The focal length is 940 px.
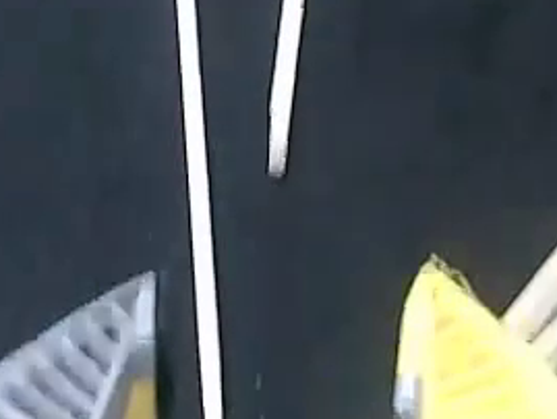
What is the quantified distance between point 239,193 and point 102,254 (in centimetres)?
4.8

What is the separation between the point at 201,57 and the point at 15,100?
2.59 inches

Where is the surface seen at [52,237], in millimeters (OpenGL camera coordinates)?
(-73, -9, -301)

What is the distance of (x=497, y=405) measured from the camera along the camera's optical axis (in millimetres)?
109

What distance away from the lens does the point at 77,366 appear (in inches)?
4.36

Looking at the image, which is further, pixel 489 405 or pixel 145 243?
pixel 145 243

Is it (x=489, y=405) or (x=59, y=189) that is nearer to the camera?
(x=489, y=405)

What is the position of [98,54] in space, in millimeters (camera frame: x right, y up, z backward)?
(-62, 53, -321)

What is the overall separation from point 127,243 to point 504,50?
0.140 m

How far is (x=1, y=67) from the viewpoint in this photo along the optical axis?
321 millimetres

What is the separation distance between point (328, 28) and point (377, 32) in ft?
0.055

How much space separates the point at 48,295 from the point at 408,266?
0.113m

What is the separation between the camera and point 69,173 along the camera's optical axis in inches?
12.12

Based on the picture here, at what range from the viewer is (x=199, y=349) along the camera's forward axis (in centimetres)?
28.9

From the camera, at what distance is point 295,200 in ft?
0.993

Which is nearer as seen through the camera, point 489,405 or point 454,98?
point 489,405

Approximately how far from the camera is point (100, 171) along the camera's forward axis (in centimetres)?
30.8

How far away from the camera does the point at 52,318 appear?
29.3cm

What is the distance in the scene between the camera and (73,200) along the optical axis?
305mm

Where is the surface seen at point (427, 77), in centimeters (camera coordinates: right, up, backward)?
(4.9, 4.4, -31.5)

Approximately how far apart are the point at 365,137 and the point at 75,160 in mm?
96
